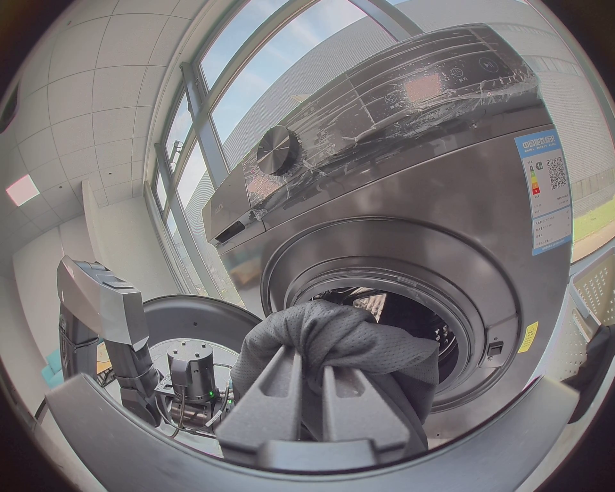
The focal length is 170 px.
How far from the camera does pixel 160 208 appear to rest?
2812 mm

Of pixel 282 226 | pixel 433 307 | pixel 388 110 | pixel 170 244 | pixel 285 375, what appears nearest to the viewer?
pixel 285 375

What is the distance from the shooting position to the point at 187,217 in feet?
7.045

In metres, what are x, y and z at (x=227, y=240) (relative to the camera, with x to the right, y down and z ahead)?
(-0.168, -0.010, 0.328)

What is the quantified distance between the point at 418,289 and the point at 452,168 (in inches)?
5.06

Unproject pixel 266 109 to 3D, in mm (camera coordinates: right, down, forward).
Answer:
(-273, -899, 894)

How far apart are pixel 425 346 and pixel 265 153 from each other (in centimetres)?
23.3

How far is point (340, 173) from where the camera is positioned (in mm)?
158

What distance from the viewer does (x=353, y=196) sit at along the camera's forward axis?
0.163m

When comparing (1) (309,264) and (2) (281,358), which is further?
(1) (309,264)

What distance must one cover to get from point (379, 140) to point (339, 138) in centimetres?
3.8

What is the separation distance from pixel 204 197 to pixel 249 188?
1.830 meters

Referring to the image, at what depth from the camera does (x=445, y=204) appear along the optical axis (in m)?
0.120

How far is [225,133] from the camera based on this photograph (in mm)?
1169

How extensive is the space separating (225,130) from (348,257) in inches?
61.76

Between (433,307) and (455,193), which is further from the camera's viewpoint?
(433,307)

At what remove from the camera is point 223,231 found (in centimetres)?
31.1

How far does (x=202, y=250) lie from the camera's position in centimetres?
216.1

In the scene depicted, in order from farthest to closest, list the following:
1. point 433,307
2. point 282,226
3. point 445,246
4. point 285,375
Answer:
point 282,226 > point 433,307 > point 445,246 > point 285,375

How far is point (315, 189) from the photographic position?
7.06 inches

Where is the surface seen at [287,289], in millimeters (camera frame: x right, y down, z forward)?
(-36, 78, 288)

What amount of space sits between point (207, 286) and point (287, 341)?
2.825m

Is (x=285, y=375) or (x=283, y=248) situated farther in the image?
(x=283, y=248)
